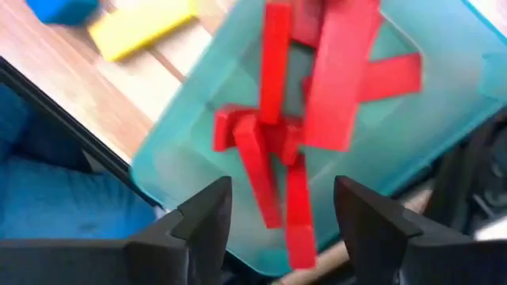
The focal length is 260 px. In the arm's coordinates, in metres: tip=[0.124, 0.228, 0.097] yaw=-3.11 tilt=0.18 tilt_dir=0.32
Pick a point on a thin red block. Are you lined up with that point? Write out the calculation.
Thin red block: pixel (277, 16)
Where the gripper would land: (290, 129)
Gap right in the picture ≈ -0.009 m
Gap up in the picture ≈ 0.067 m
Picture right, in the arm's axes = (cos(yaw), sin(yaw)) = (cos(-3.11), sin(-3.11)) = (-1.000, -0.032)
Picture up, in the arm's axes = (-sin(yaw), cos(yaw)) = (0.032, -1.000)
Move = gap right × picture right + gap up × picture up = -0.009 × (-1.000, -0.032) + 0.067 × (0.032, -1.000) = (0.011, -0.067) m
Goal = tip + move = (0.124, 0.228) + (0.011, -0.067) = (0.135, 0.161) m
Distance to move = √(0.011² + (-0.067)²) = 0.068 m
Lined up (within 0.02 m)? 0.068 ≥ 0.02, so no
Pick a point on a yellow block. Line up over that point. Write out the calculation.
Yellow block: pixel (127, 28)
Where the gripper would land: (290, 129)
Gap right in the picture ≈ -0.118 m
Gap up in the picture ≈ 0.063 m
Picture right, in the arm's axes = (cos(yaw), sin(yaw)) = (cos(-3.11), sin(-3.11)) = (-1.000, -0.032)
Picture up, in the arm's axes = (-sin(yaw), cos(yaw)) = (0.032, -1.000)
Move = gap right × picture right + gap up × picture up = -0.118 × (-1.000, -0.032) + 0.063 × (0.032, -1.000) = (0.120, -0.059) m
Goal = tip + move = (0.124, 0.228) + (0.120, -0.059) = (0.244, 0.169) m
Distance to move = √(0.120² + (-0.059)²) = 0.134 m
Lined up before moving (within 0.02 m)? 0.134 ≥ 0.02, so no
